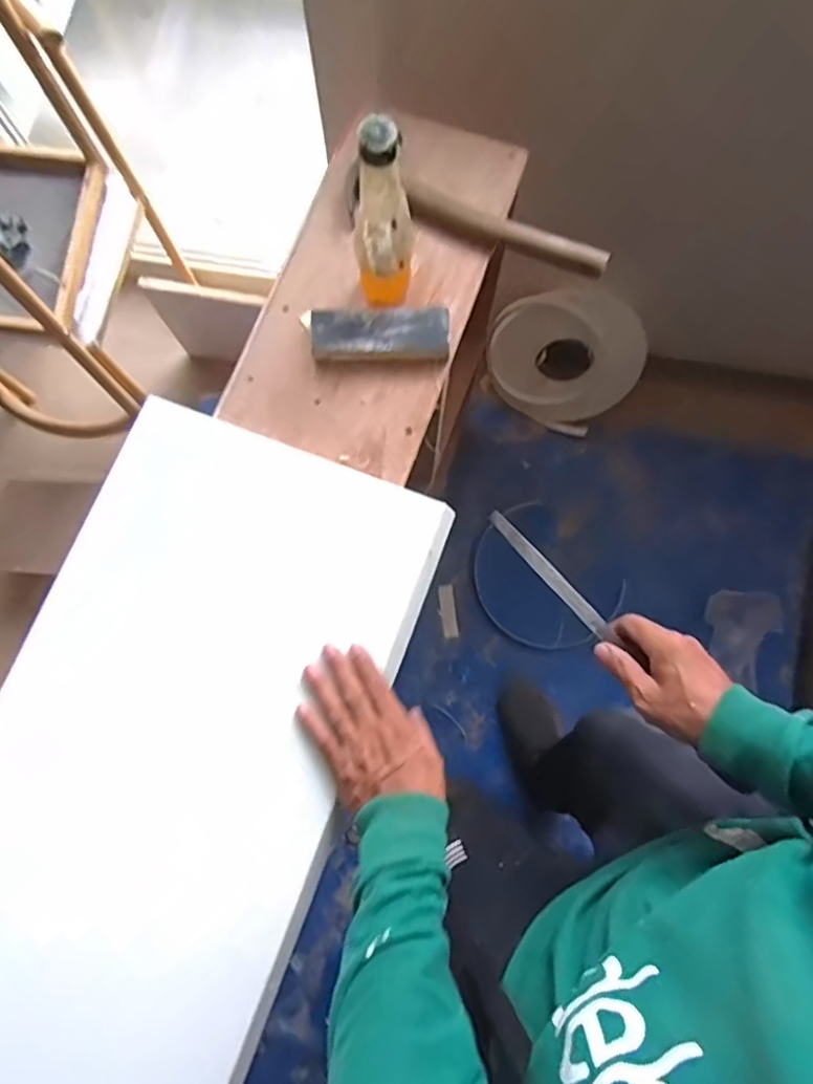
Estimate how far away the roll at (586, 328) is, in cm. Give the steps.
Endpoints: (486, 356), (647, 356)
Real size ≈ 35.3 cm
Size in pixels = 647 - 486 = 161 px
Focal length ≈ 620 px
Depth = focal length · real size / size in pixels = 620 · 35.3 / 161 = 135.9 cm
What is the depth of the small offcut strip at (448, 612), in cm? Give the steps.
Endpoints: (443, 584), (451, 640)
Real size ≈ 12.4 cm
Size in pixels = √((451 - 443)² + (640 - 584)²) = 57 px
Depth = focal length · real size / size in pixels = 620 · 12.4 / 57 = 134.9 cm
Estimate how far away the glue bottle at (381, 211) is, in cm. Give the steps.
Endpoints: (382, 113), (382, 308)
Real size ≈ 17.6 cm
Size in pixels = 308 - 113 = 195 px
Depth = focal length · real size / size in pixels = 620 · 17.6 / 195 = 56.0 cm
